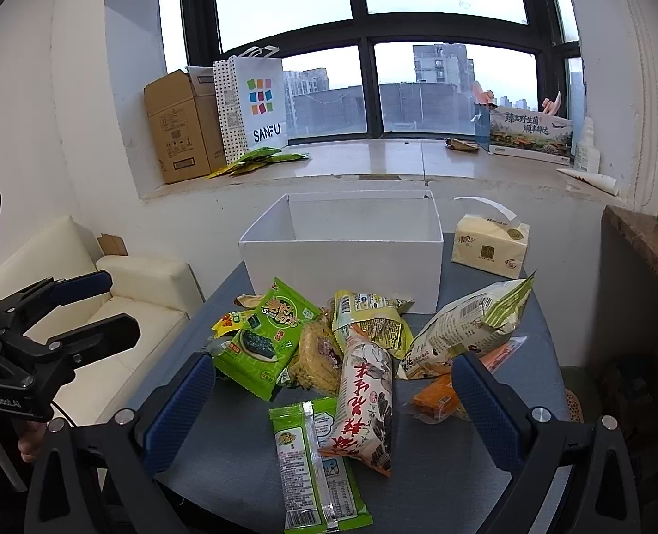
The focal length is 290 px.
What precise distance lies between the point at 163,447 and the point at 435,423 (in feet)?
0.904

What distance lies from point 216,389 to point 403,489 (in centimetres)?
25.5

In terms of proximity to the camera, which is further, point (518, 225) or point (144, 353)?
point (144, 353)

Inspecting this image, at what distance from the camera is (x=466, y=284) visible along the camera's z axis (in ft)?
1.436

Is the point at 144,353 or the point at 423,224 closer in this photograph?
the point at 423,224

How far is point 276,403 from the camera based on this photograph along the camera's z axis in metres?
0.305

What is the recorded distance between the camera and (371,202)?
0.530 m

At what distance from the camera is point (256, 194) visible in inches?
27.05

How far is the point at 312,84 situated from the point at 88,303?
53.37 inches

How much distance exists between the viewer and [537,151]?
0.652 metres

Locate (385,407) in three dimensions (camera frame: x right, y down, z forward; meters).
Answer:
(0.052, 0.129, 0.235)

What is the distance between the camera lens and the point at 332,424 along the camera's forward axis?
0.249m

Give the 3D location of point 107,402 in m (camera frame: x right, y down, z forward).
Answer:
(-0.646, 0.390, 0.568)

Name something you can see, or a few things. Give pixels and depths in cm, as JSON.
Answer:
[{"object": "empty white box", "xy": [349, 263], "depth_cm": 37.5}, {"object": "tall white-green bag", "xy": [465, 328], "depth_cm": 21.0}, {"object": "tissue pack", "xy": [490, 252], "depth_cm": 42.9}, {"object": "flat green packet", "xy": [316, 462], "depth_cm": 22.3}, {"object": "green seaweed packet", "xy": [261, 347], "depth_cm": 32.3}, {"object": "orange packet", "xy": [436, 399], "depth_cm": 23.5}]

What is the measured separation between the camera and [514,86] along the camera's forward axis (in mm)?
752

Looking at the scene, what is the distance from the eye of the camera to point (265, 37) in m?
0.903

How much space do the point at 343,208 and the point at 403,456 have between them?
44.3 cm

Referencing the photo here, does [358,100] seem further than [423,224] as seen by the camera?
Yes
